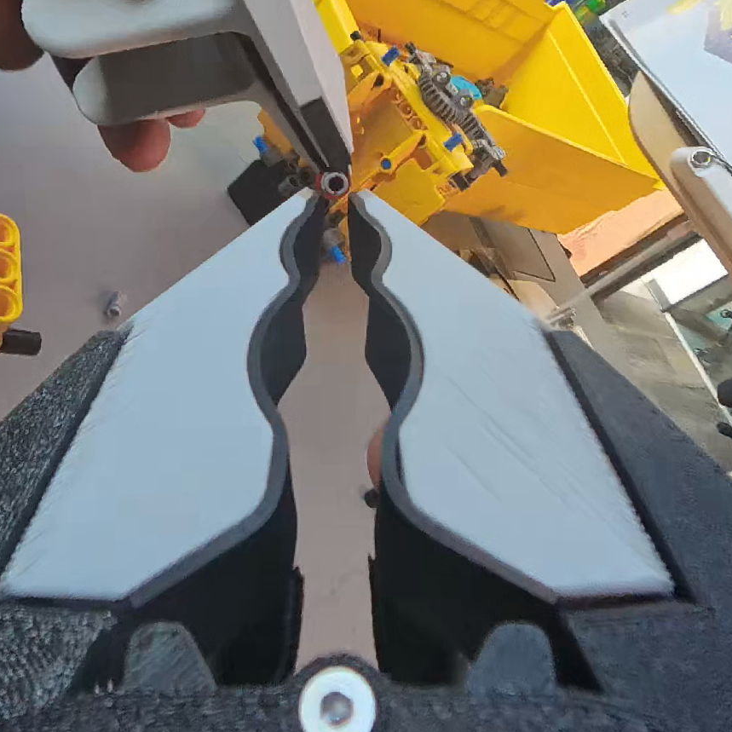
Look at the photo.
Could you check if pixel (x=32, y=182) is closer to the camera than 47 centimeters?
yes
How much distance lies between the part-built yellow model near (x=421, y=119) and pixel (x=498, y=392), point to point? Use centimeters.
Straight line: 23.3 centimeters.
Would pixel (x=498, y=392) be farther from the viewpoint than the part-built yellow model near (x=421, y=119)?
no
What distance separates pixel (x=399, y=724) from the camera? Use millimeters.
About 56 millimeters.
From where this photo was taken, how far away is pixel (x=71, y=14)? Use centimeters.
I'd estimate 14.0 centimeters.
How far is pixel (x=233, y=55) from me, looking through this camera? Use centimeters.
Approximately 16.8 centimeters.
